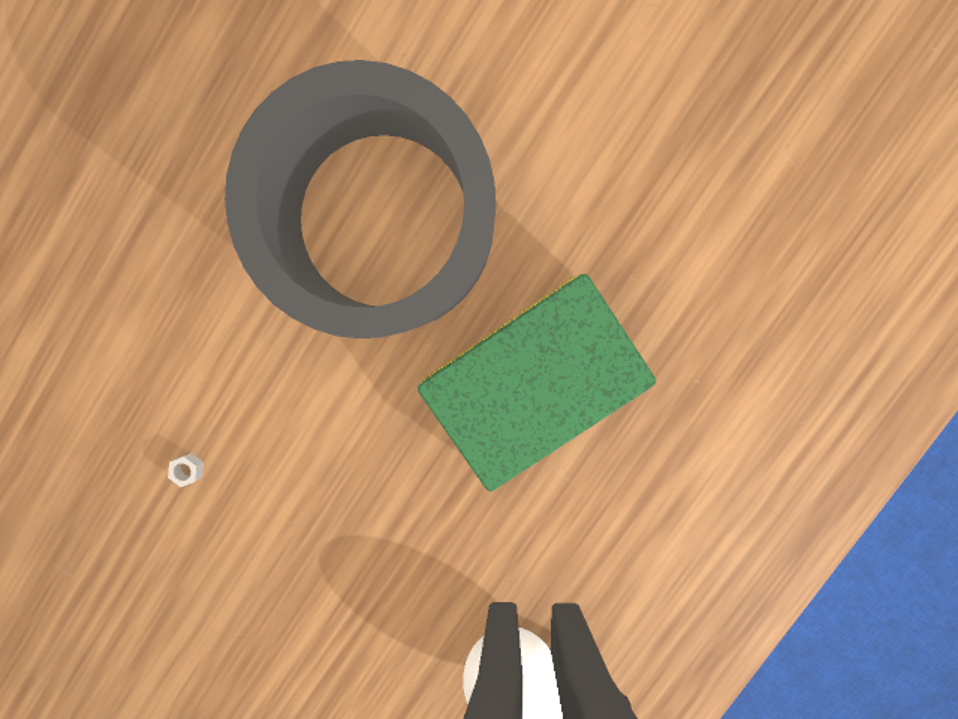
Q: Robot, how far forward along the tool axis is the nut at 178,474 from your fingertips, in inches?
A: Roughly 5.2 in
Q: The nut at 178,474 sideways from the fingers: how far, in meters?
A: Left by 0.156 m
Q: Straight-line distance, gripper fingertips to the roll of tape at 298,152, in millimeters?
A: Roughly 193 mm
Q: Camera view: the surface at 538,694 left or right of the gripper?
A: Right
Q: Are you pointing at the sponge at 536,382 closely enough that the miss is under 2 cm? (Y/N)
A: N
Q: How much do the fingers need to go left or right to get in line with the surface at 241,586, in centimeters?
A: Left by 13.1 cm
